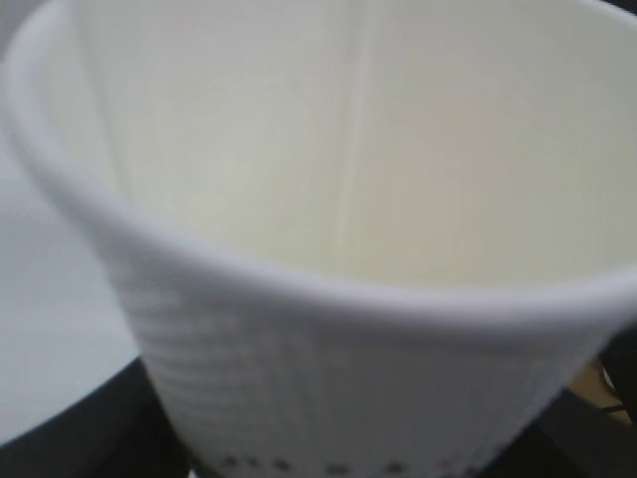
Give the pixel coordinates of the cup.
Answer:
(338, 229)

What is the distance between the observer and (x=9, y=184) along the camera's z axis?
1.085 ft

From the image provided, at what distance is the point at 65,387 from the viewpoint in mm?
217

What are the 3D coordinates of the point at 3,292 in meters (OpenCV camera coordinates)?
(-0.162, 0.036, 0.255)

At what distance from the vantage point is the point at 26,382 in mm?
216

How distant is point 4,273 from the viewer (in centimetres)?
26.6

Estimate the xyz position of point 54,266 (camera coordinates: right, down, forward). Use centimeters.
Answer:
(-14.8, 2.5, 27.6)

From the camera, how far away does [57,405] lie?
0.21m

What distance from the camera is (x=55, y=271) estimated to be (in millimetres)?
273

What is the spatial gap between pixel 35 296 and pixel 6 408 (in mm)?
68

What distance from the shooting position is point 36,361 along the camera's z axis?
0.741 ft

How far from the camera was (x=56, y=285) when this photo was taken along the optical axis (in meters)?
0.27
